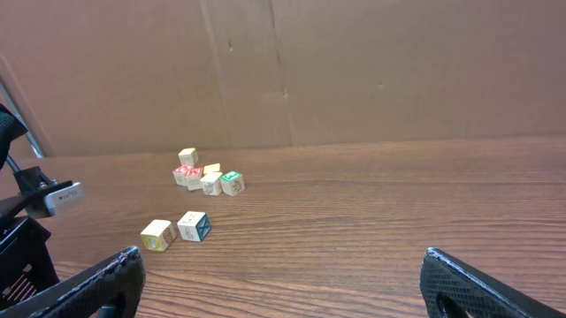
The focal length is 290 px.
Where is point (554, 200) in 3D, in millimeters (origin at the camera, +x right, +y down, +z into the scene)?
(352, 54, 365)

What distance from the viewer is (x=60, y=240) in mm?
456

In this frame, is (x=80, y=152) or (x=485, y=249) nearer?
(x=485, y=249)

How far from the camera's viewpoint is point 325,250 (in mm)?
350

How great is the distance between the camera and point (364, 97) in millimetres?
570

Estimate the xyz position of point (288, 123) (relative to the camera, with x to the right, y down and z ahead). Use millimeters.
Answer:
(18, -77, 634)

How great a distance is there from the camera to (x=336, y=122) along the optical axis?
60.7 cm

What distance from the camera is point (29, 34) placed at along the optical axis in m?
0.719

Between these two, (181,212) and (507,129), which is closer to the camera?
(181,212)

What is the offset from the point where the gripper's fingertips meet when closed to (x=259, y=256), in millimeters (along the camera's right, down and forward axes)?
(-26, 88, 263)

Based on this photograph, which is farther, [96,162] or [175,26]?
[96,162]

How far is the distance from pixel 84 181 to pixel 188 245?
420 mm

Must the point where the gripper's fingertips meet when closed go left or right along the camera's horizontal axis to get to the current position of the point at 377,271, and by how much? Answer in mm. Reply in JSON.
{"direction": "right", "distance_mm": 105}

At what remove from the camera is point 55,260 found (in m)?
0.414

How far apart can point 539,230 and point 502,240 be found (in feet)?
0.152

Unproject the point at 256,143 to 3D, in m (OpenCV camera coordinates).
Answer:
(-0.055, -0.034, 0.677)

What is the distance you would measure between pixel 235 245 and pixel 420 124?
1.392 feet

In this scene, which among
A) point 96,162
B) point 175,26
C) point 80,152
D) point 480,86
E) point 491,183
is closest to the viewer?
point 491,183

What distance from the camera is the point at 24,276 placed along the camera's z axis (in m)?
0.262

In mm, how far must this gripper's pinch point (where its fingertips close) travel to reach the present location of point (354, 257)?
265

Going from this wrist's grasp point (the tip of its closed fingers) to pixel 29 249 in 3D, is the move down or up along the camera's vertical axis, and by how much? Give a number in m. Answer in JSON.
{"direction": "down", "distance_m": 0.046}

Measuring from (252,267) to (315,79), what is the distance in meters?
0.386

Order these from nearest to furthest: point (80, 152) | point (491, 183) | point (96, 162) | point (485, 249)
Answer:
point (485, 249), point (491, 183), point (96, 162), point (80, 152)

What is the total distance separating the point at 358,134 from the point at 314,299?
0.393 m

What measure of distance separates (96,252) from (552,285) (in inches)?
21.33

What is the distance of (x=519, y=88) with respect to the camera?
0.495m

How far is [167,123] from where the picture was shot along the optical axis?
0.722 m
